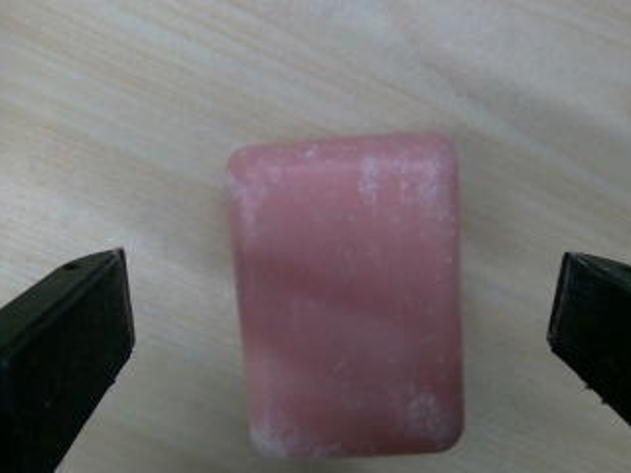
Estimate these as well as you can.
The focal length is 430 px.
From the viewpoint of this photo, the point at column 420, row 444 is 10.0 cm away.
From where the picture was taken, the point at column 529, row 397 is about 13.1 cm away.
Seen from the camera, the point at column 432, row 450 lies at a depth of 10.2 cm.
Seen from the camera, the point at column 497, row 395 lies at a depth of 13.1 cm.
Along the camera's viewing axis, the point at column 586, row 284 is 8.0 cm out.
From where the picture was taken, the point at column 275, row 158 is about 9.4 cm away.
